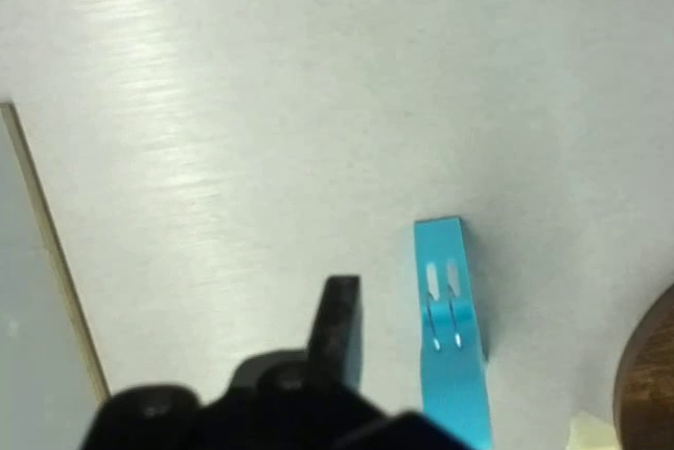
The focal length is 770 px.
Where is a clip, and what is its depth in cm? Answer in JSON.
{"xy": [457, 409], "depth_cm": 26.0}
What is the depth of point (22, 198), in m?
0.346
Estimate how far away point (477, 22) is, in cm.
32.1
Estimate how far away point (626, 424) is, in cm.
36.5
